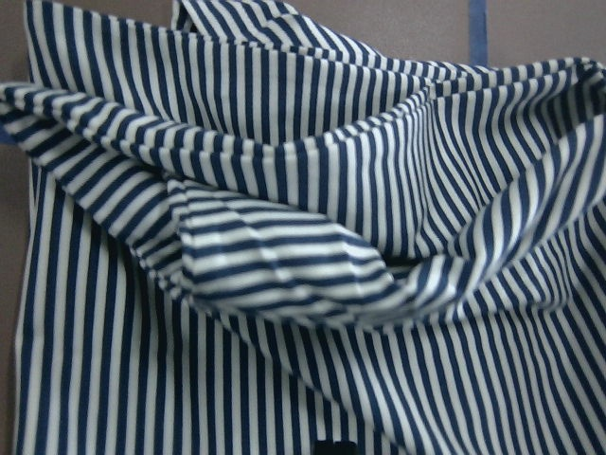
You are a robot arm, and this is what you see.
> Based on this photo, what's the distance between point (96,365) and point (66,74)?
A: 6 centimetres
B: 11 centimetres
C: 21 centimetres
D: 3 centimetres
B
> How far is point (387,232) from where the picture was taken?
A: 9 centimetres
B: 17 centimetres
B
> What's the range from the camera to point (66,74)?
A: 17 centimetres
B: 30 centimetres
A
> Is point (395,157) located more distant from the camera compared to point (424,24)?
A: Yes
B: No
B
> Tell me if point (96,365) is nearer to the camera than 8.7 centimetres.
A: Yes
B: No
B
> Depth to point (66,408), please.
A: 16 centimetres
B: 11 centimetres
A
> Give me the range from the camera to point (16,437).
A: 4 centimetres
B: 2 centimetres
C: 8 centimetres
D: 16 centimetres
D
